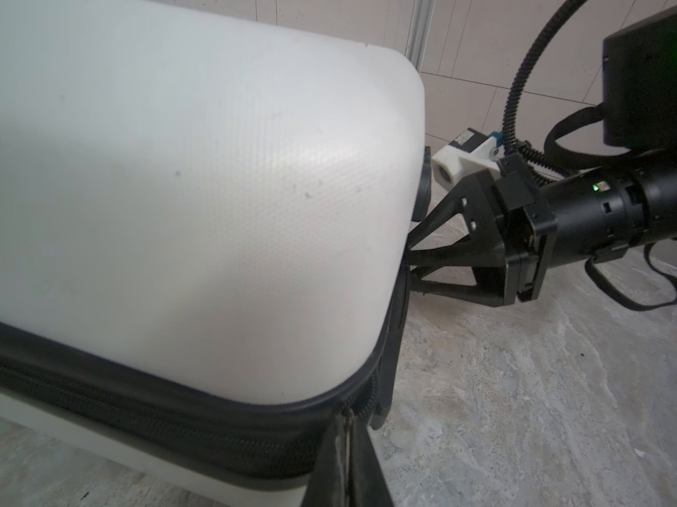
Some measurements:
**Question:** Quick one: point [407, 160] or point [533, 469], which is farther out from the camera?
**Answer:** point [533, 469]

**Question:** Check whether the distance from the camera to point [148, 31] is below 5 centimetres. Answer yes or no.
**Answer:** no

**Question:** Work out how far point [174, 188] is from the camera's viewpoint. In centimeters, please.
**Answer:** 6.7 centimetres

